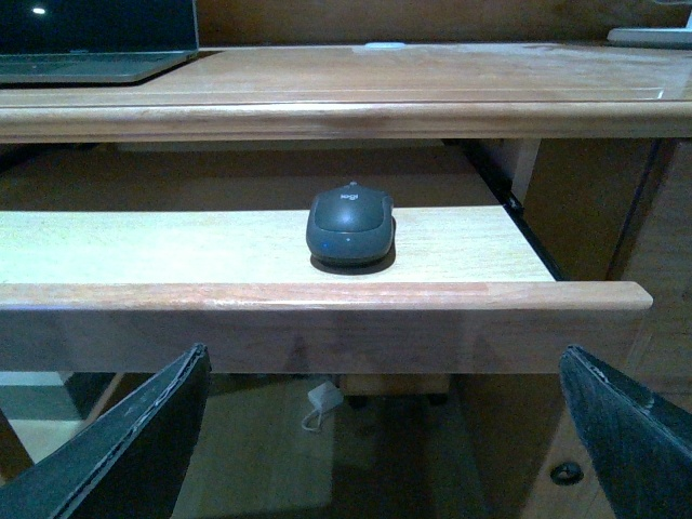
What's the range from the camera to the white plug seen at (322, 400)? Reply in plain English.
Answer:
The camera is 41.2 inches from the white plug seen at (322, 400).
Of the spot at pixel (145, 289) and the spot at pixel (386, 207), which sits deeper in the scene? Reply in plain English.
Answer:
The spot at pixel (386, 207), it's more distant.
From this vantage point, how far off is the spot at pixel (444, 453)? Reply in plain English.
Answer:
The camera is 36.9 inches from the spot at pixel (444, 453).
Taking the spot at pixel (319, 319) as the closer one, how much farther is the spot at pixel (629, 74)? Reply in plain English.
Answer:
Looks like 8.5 inches.
